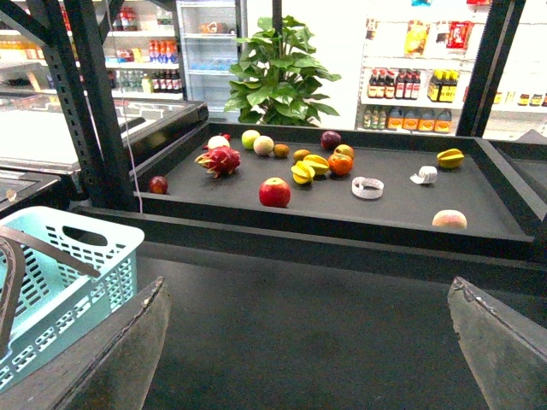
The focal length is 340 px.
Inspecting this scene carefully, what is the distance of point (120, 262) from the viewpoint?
20.51 inches

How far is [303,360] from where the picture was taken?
1.876 feet

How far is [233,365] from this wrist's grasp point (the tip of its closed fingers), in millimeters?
529

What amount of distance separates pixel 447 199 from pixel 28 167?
1.21 meters

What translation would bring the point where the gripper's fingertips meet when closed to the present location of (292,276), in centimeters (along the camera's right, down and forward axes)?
(3.3, 12.4, 64.3)

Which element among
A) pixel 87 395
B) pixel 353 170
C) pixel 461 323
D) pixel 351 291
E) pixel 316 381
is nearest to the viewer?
pixel 87 395

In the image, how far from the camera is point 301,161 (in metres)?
1.18

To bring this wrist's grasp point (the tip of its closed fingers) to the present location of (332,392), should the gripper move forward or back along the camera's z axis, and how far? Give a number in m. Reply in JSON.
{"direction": "forward", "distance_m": 0.425}

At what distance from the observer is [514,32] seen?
52.90 inches

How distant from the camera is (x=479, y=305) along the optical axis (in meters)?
0.08

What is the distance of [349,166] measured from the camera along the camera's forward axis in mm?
1192

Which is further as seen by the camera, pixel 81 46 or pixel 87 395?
pixel 81 46

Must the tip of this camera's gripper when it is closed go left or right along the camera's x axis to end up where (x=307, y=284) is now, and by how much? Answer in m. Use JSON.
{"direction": "right", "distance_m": 0.063}

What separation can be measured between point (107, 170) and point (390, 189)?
83.9 centimetres

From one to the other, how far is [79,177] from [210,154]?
1.378 feet

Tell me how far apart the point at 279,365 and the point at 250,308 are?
0.433 ft

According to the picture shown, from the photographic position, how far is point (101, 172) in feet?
2.83

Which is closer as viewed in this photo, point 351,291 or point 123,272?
point 123,272

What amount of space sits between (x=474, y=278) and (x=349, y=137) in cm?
86.7

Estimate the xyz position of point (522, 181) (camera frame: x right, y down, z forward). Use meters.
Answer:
(0.727, -0.081, 0.985)

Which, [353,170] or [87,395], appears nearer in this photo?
[87,395]

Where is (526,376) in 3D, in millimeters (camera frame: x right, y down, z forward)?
(53, 35, 71)

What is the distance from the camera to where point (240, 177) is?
3.923 ft

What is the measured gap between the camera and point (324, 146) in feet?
4.70

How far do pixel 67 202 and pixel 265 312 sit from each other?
624mm

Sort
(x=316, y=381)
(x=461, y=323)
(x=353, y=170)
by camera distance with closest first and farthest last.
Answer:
(x=461, y=323)
(x=316, y=381)
(x=353, y=170)

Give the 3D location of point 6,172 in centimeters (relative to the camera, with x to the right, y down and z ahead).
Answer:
(-71.7, -9.7, 90.4)
